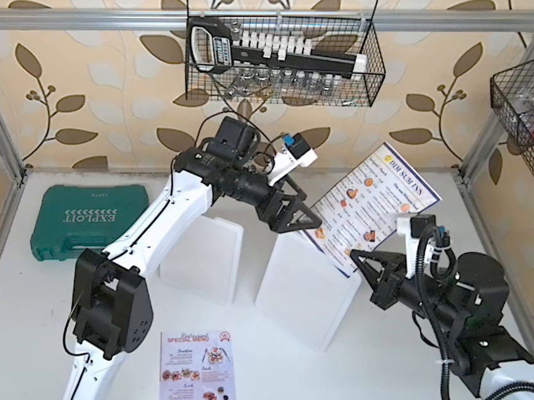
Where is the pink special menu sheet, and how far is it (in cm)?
(198, 385), 88.1 cm
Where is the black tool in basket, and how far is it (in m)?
(215, 42), 0.851 m
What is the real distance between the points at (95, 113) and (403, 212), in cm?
74.1
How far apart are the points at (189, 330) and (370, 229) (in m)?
0.407
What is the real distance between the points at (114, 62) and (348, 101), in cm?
50.1
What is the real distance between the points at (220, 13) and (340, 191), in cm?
42.5
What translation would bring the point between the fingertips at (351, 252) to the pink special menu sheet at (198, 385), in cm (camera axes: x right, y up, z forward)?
-25.6, -25.6, 10.2
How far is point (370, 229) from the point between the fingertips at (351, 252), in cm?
4.9
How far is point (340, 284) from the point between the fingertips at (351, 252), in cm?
5.7
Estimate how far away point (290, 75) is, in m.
0.893
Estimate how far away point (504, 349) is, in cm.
59.4
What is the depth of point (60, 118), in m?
1.133
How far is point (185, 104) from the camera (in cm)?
110.5
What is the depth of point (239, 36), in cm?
83.3
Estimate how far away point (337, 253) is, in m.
0.795
